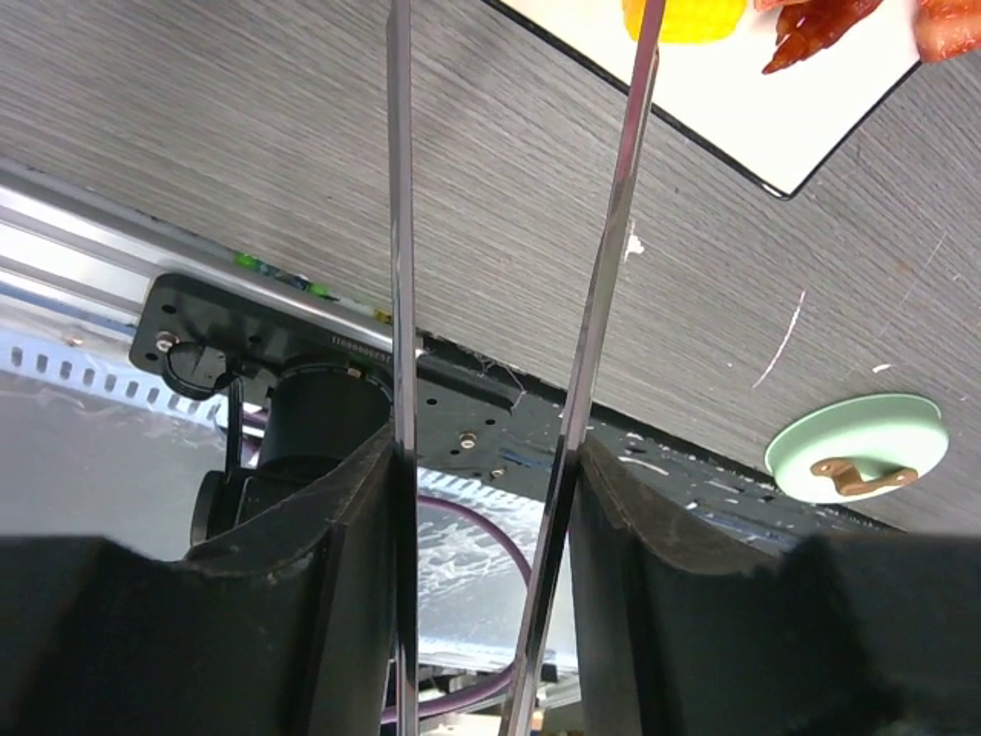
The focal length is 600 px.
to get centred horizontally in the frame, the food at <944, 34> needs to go left.
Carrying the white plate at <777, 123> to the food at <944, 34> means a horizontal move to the right in the frame.
